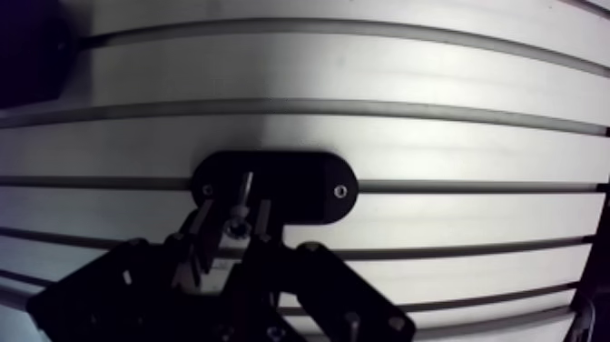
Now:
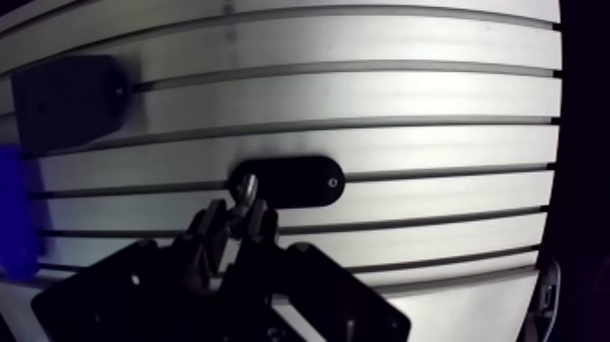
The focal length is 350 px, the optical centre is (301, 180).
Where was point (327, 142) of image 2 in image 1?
[335, 133]
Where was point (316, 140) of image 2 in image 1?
[320, 129]
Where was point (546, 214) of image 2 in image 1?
[590, 246]
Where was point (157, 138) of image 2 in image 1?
[104, 114]
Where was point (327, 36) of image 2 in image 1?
out of view
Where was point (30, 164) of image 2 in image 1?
out of view
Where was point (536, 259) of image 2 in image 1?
[572, 299]
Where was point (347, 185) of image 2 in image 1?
[360, 196]
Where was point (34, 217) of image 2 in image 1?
out of view
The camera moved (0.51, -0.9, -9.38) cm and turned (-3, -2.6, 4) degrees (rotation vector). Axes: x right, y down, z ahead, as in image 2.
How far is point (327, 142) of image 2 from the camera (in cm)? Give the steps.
Same point in image 1: (335, 133)
Lens distortion: small
Corrected for the turn = (335, 133) rotated by (3, 2.6, -4) degrees = (347, 111)
Parallax in y = 111 − 142 = -31 px
Pixels from centre = 111 − 180 = -69 px
Depth = (focal length × move down − pixels from centre × move ahead) / parallax = (350 × (-0.9) − (-69) × (-9.38)) / (-31) = (-315 − 647.22) / (-31) = -962.22 / (-31) = 31.0 cm
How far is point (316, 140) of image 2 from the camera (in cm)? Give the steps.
Same point in image 1: (320, 129)
Lens distortion: small
Corrected for the turn = (320, 129) rotated by (3, 2.6, -4) degrees = (332, 108)
Parallax in y = 108 − 140 = -32 px
Pixels from centre = 108 − 180 = -72 px
Depth = (focal length × move down − pixels from centre × move ahead) / parallax = (350 × (-0.9) − (-72) × (-9.38)) / (-32) = (-315 − 675.36) / (-32) = -990.36 / (-32) = 30.9 cm
